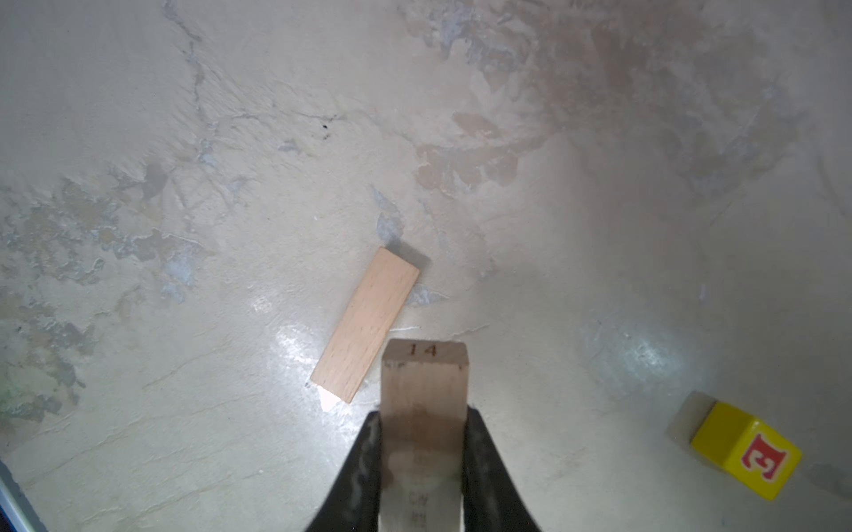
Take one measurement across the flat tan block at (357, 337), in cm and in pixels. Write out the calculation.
Actual size ~ 7.6 cm
Opposite edges: (328, 392), (400, 257)
Apparent size = sqrt((400 - 328)**2 + (392 - 257)**2) = 153 px
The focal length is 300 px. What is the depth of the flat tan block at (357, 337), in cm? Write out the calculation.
Distance from the camera = focal length * actual size / apparent size = 300 * 7.6 / 153 = 14.9 cm
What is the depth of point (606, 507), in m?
0.166
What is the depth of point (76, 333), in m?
0.174
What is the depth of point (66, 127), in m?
0.177
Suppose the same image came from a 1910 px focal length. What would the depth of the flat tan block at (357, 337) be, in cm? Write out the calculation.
Distance from the camera = focal length * actual size / apparent size = 1910 * 7.6 / 153 = 94.9 cm
